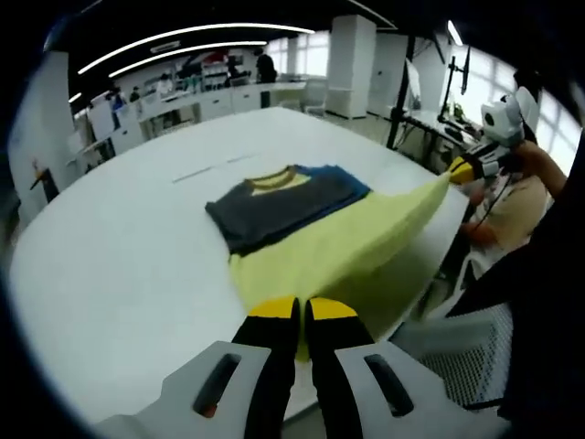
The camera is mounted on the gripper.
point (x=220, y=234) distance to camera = 330 mm
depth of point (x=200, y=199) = 401 mm
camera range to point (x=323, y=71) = 4017 mm
